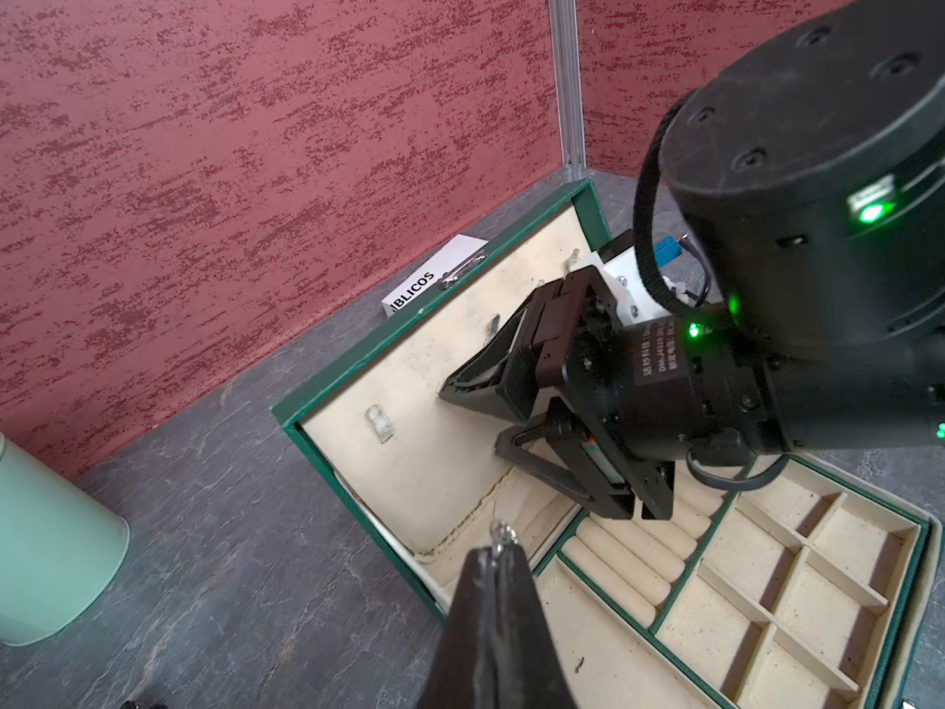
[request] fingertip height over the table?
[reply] 241 mm
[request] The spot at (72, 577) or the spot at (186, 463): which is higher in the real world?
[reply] The spot at (72, 577)
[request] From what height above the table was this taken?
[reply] 339 mm
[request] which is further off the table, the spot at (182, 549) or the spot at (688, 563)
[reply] The spot at (688, 563)
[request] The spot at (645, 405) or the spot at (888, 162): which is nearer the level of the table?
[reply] The spot at (645, 405)
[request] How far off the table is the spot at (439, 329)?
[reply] 183 mm
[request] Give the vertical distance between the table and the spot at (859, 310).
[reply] 269 mm
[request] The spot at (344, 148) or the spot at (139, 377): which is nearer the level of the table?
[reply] The spot at (139, 377)
